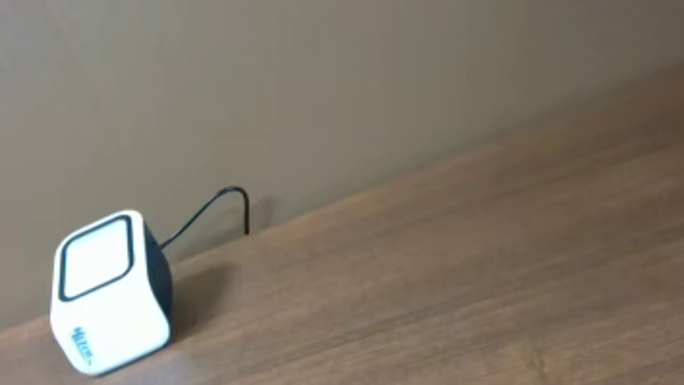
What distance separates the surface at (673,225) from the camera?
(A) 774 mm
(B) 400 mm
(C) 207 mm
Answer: B
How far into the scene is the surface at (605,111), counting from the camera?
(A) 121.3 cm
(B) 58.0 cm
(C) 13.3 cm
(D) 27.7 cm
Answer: B
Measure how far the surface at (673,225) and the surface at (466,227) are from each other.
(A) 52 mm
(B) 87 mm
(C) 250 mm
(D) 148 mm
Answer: D
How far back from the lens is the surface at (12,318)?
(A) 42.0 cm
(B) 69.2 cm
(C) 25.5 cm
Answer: B
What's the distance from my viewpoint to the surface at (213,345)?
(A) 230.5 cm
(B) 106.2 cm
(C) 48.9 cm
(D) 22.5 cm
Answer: C
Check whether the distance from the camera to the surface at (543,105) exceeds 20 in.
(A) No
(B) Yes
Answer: B
